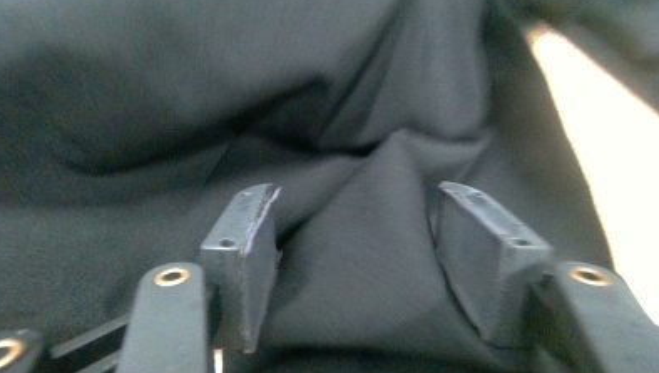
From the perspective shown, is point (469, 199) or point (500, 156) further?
point (500, 156)

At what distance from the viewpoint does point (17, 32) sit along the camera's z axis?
0.364 ft

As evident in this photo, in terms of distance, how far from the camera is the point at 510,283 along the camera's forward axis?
0.076m

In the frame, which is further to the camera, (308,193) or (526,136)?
(526,136)

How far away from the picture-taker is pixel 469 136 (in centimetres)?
17.5

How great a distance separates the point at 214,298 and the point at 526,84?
18.8cm

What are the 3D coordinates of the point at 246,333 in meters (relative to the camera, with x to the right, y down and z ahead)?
(-0.018, 0.032, 0.078)

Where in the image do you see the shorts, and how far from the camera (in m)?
[367,233], 0.123 m

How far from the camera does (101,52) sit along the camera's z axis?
0.394ft

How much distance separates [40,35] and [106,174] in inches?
2.16

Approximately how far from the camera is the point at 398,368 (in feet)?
0.309

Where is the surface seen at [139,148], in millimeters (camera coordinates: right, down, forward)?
(-78, -16, 147)

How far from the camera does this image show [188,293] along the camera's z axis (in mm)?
65

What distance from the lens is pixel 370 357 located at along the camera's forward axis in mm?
95

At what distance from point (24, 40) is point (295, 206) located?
0.102 metres

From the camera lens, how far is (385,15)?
0.151 meters

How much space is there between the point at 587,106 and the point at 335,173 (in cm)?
15.0

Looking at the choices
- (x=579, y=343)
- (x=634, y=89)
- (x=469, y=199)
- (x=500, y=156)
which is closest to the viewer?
(x=579, y=343)
